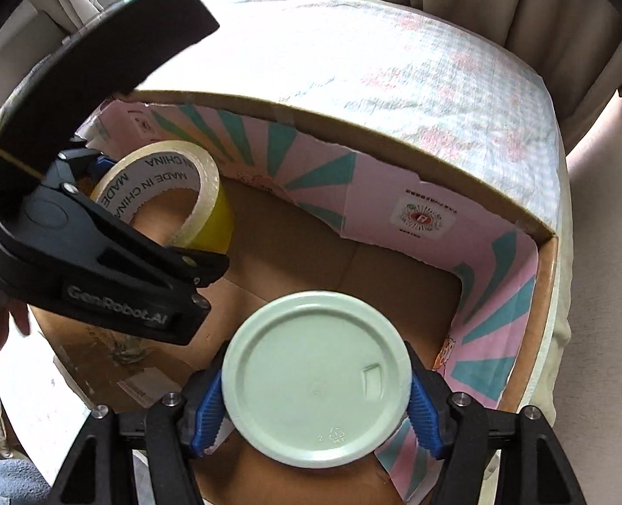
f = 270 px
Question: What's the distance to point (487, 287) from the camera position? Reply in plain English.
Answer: Measured from the camera, point (487, 287) is 12.6 centimetres away.

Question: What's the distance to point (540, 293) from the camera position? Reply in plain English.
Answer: Measured from the camera, point (540, 293) is 7.7 centimetres away.

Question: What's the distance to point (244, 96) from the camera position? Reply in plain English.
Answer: Measured from the camera, point (244, 96) is 11.5 centimetres away.

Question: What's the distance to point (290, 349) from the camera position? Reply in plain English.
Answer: Measured from the camera, point (290, 349) is 8.4 centimetres away.

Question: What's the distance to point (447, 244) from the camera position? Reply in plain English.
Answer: Measured from the camera, point (447, 244) is 13.8 centimetres away.

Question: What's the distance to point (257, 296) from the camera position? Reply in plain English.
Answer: Measured from the camera, point (257, 296) is 18.4 centimetres away.

